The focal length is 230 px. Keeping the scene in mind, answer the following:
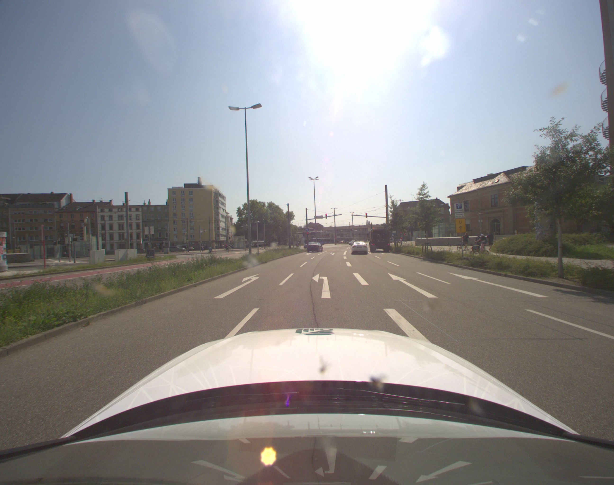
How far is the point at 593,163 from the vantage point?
22.8ft

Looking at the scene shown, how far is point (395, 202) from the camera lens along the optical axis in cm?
3071

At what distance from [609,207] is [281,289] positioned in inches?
1338

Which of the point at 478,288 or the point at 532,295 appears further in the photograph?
the point at 478,288

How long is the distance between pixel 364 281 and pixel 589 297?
5923 mm

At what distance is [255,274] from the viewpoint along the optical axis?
11247 millimetres

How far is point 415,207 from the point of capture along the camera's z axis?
20324 mm

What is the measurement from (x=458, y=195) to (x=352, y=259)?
46.4 metres

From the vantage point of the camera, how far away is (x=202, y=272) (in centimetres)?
1013

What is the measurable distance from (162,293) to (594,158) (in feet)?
44.0

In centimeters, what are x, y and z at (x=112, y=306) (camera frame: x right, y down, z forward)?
(-446, 145, 514)

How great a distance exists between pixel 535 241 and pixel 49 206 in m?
124

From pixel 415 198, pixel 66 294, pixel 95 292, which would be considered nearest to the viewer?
pixel 95 292

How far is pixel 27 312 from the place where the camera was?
165 inches

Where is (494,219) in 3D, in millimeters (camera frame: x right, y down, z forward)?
(36281, -4208, 45455)

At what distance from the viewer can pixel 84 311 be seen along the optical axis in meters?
4.56

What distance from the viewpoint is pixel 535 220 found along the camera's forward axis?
8.67 meters

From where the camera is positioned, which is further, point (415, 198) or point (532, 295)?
point (415, 198)

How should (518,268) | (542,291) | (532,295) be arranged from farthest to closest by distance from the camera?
(518,268) > (542,291) > (532,295)

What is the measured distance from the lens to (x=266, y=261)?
17.0 meters

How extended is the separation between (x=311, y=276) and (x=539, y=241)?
15.8m

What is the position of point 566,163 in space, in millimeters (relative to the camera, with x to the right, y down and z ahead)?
(8719, -2609, 7860)

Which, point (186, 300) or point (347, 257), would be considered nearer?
point (186, 300)
